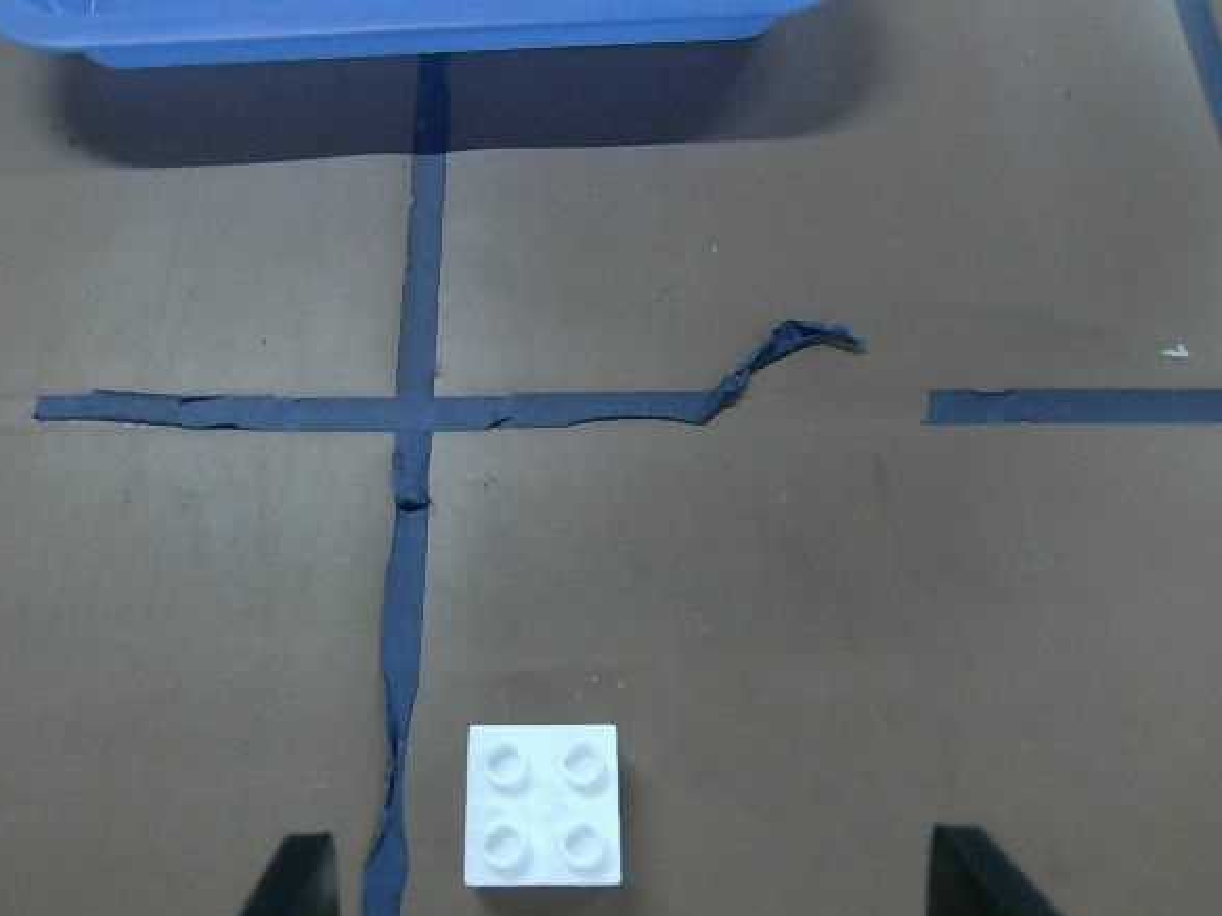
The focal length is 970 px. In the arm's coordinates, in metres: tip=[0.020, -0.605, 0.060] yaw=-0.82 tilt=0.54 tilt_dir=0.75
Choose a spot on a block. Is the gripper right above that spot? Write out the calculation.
Block: pixel (543, 784)
Where the gripper would land: (616, 871)
Gap right in the image ≈ -0.015 m
Gap up in the image ≈ 0.018 m
Image right, in the arm's axes = (cos(yaw), sin(yaw)) = (cos(-0.82), sin(-0.82)) = (0.682, -0.731)
Image up, in the arm's axes = (-sin(yaw), cos(yaw)) = (0.731, 0.682)
Move = gap right × image right + gap up × image up = -0.015 × (0.682, -0.731) + 0.018 × (0.731, 0.682) = (0.003, 0.023) m
Target = tip + move = (0.020, -0.605) + (0.003, 0.023) = (0.023, -0.582) m
Distance to move = √(0.003² + 0.023²) = 0.023 m
Lined up (within 0.02 m)? 0.023 ≥ 0.02, so no
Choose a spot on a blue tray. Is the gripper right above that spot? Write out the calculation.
Blue tray: pixel (120, 32)
Where the gripper would land: (616, 871)
Gap right in the image ≈ -0.129 m
Gap up in the image ≈ 0.220 m
Image right, in the arm's axes = (cos(yaw), sin(yaw)) = (cos(-0.82), sin(-0.82)) = (0.682, -0.731)
Image up, in the arm's axes = (-sin(yaw), cos(yaw)) = (0.731, 0.682)
Move = gap right × image right + gap up × image up = -0.129 × (0.682, -0.731) + 0.220 × (0.731, 0.682) = (0.073, 0.244) m
Target = tip + move = (0.020, -0.605) + (0.073, 0.244) = (0.093, -0.361) m
Distance to move = √(0.073² + 0.244²) = 0.255 m
Lined up (within 0.02 m)? 0.255 ≥ 0.02, so no
